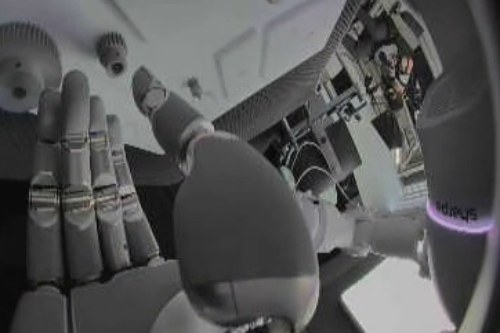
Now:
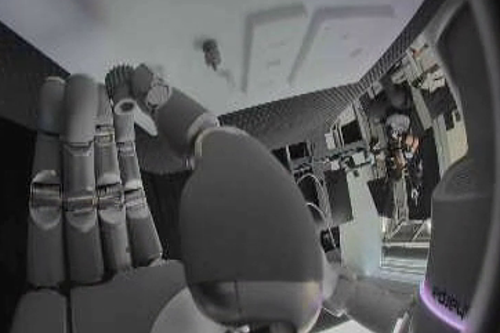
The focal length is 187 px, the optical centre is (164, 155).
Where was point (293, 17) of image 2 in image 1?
[247, 40]
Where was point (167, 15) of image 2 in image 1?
[159, 77]
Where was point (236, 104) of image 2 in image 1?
[223, 108]
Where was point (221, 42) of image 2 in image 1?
[200, 77]
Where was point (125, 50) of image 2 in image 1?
[133, 107]
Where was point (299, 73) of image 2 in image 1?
[266, 69]
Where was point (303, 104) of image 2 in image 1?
[281, 85]
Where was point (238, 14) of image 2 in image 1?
[207, 56]
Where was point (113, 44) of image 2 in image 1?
[125, 106]
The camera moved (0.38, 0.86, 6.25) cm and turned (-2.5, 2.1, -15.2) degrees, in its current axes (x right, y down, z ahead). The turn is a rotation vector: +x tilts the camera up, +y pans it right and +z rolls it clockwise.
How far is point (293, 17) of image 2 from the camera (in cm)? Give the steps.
Match in image 1: (247, 40)
Lens distortion: too large to triangulate
Depth by eye ≈ 11.4 cm
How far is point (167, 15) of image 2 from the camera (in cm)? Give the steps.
Match in image 1: (159, 77)
Lens distortion: too large to triangulate
Depth by eye ≈ 12.1 cm
